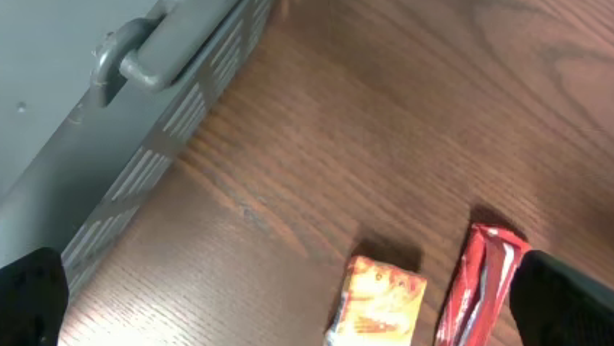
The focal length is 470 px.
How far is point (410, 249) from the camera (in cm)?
36.6
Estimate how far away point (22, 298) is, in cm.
8.4
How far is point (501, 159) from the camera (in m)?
0.385
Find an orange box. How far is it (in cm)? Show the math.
Pixel: (366, 343)
Edges: (339, 307), (413, 331)
Apparent span = sqrt((413 - 339)**2 + (331 - 307)**2) = 78 px
Real span ~ 5.3 cm
Depth = focal length * real span / apparent span = 470 * 5.3 / 78 = 31.9 cm
